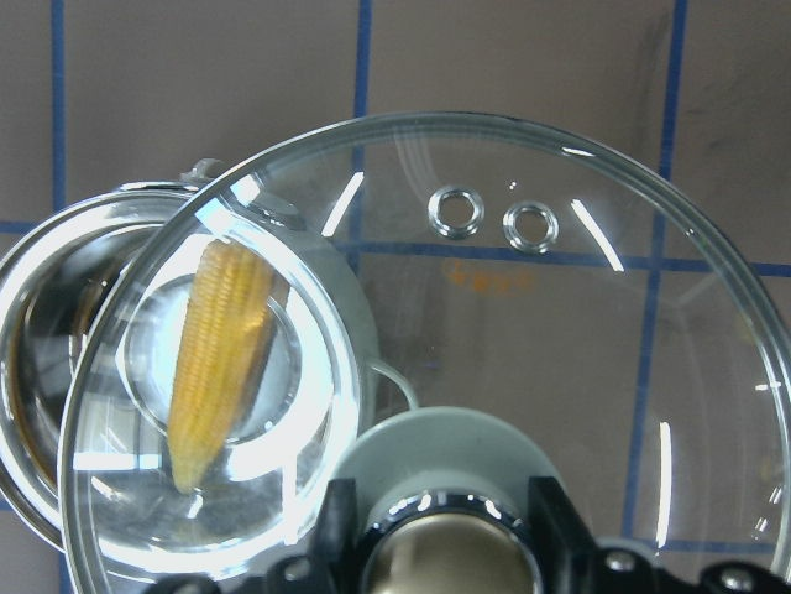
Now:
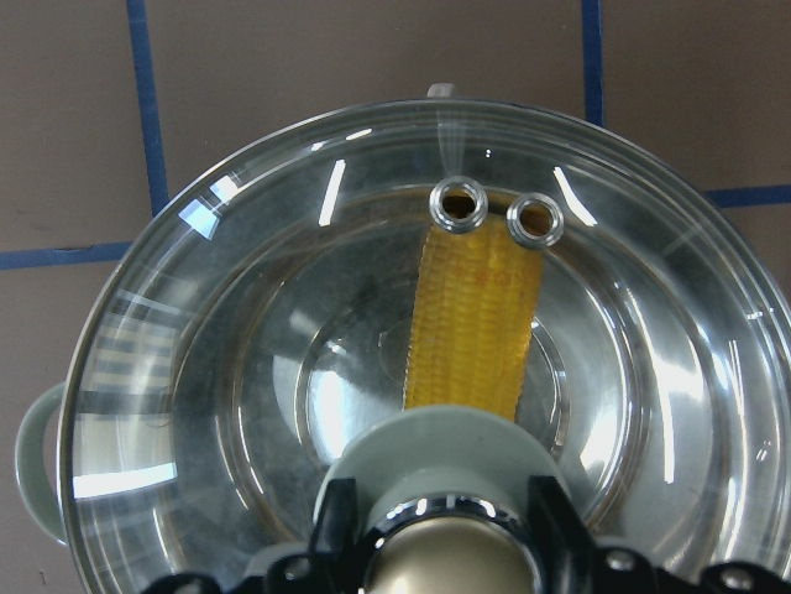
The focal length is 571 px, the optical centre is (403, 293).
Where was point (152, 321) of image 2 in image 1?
[8, 271]
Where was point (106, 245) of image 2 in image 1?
[17, 222]
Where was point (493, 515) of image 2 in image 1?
moved
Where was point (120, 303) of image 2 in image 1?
out of view
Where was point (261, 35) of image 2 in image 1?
[139, 98]
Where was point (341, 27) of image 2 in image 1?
[192, 101]
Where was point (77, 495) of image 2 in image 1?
out of view
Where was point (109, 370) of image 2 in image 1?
out of view
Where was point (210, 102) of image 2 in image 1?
[100, 136]
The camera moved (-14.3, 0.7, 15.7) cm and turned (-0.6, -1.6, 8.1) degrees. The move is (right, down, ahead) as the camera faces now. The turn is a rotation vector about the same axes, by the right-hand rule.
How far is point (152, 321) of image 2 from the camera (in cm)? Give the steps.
In image 1: (8, 271)
Lens distortion: small
Corrected for the turn = (8, 271) rotated by (0.6, 1.6, -8.1) degrees = (32, 319)
Parallax in x = 32 - 152 = -120 px
Pixels from centre = 32 - 403 = -371 px
Depth = (focal length × move right - pixels from centre × move ahead) / parallax = (571 × (-14.3) - (-371) × 15.7) / (-120) = (-8165.3 - (-5824.7)) / (-120) = -2340.6 / (-120) = 19.5 cm
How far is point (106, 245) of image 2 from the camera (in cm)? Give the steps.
In image 1: (17, 222)
Lens distortion: small
Corrected for the turn = (17, 222) rotated by (0.6, 1.6, -8.1) degrees = (33, 270)
Parallax in x = 33 - 106 = -73 px
Pixels from centre = 33 - 403 = -370 px
Depth = (focal length × move right - pixels from centre × move ahead) / parallax = (571 × (-14.3) - (-370) × 15.7) / (-73) = (-8165.3 - (-5809)) / (-73) = -2356.3 / (-73) = 32.3 cm
